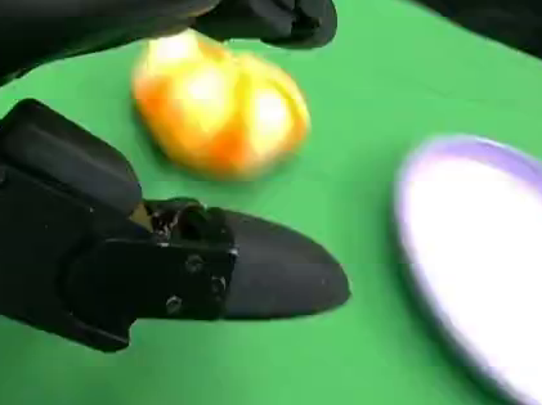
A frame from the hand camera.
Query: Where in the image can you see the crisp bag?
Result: Not in view
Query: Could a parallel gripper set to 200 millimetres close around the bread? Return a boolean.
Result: True
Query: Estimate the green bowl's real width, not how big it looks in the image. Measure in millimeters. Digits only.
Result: Not in the image
